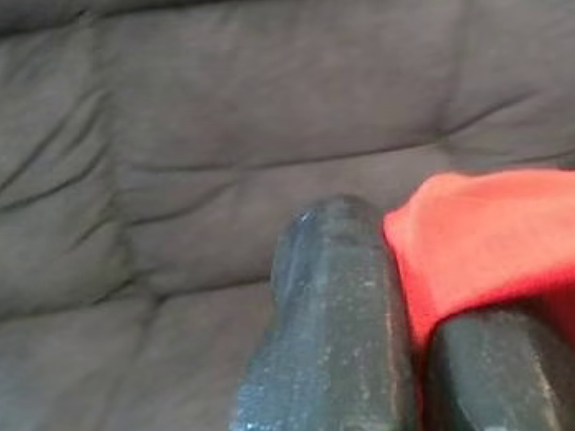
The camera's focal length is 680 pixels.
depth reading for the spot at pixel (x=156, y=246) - 73 centimeters.
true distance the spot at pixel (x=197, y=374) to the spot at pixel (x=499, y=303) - 55 centimeters.
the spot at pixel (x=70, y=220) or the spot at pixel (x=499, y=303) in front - The spot at pixel (x=499, y=303).
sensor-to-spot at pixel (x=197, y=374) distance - 59 centimeters.
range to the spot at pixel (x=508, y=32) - 64 centimeters.
